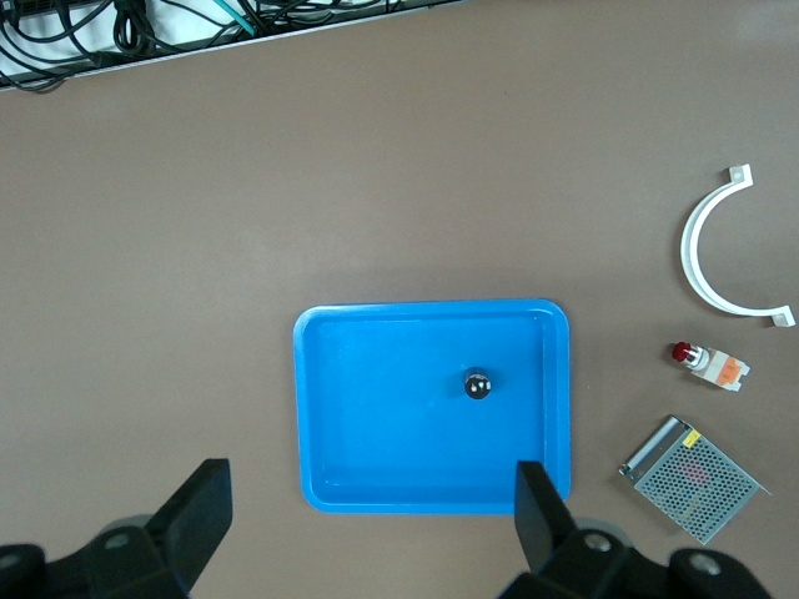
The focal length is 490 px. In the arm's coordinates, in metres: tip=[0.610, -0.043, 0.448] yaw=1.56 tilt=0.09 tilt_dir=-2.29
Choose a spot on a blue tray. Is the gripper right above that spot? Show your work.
Blue tray: pixel (431, 308)
Where the gripper would land: (422, 344)
Error right in the picture ≈ 0.013 m
Error up in the picture ≈ 0.045 m
Picture right, in the arm's axes = (cos(yaw), sin(yaw)) = (cos(1.56), sin(1.56)) = (0.011, 1.000)
Picture up, in the arm's axes = (-sin(yaw), cos(yaw)) = (-1.000, 0.011)
Move = error right × picture right + error up × picture up = 0.013 × (0.011, 1.000) + 0.045 × (-1.000, 0.011) = (-0.045, 0.013) m
Target = tip + move = (0.610, -0.043) + (-0.045, 0.013) = (0.565, -0.030) m
Distance to move = √((-0.045)² + 0.013²) = 0.047 m
Lined up (within 0.02 m)? 0.047 ≥ 0.02, so no
